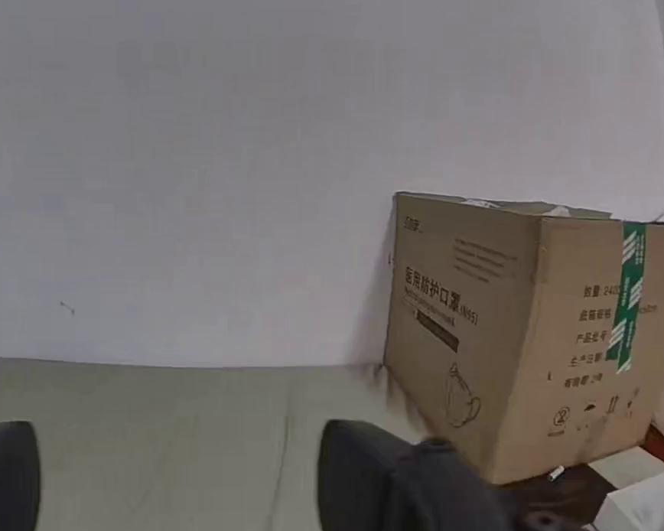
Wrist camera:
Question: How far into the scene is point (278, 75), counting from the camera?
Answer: Looking through the camera, point (278, 75) is about 1087 millimeters away.

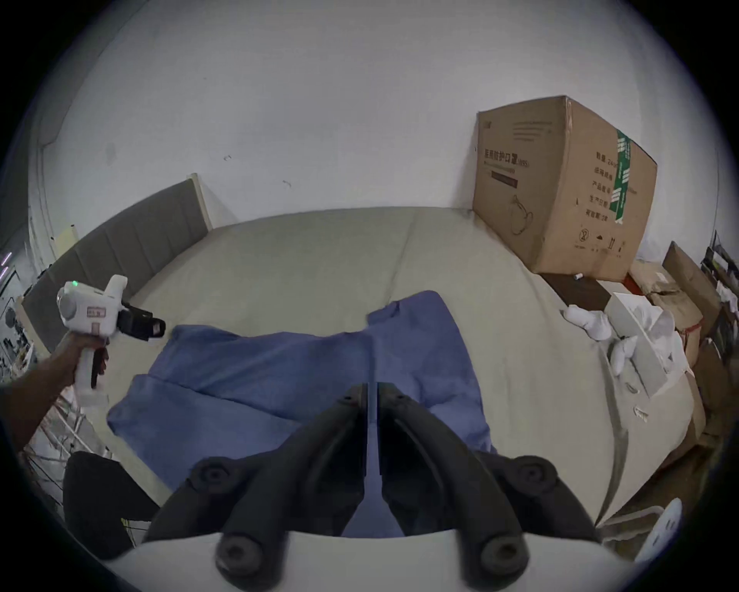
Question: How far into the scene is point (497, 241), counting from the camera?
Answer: Looking through the camera, point (497, 241) is about 665 millimeters away.

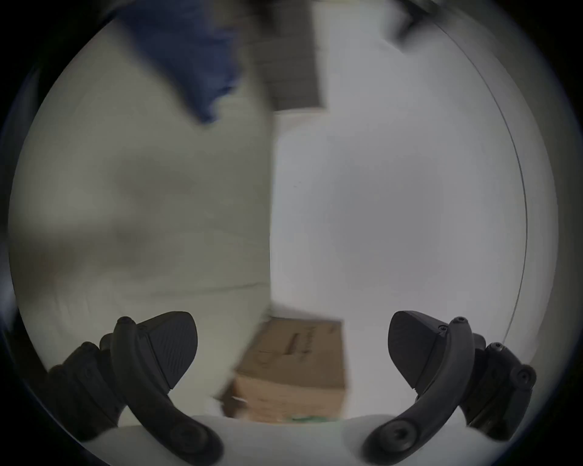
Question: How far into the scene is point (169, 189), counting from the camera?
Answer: Looking through the camera, point (169, 189) is about 339 millimeters away.

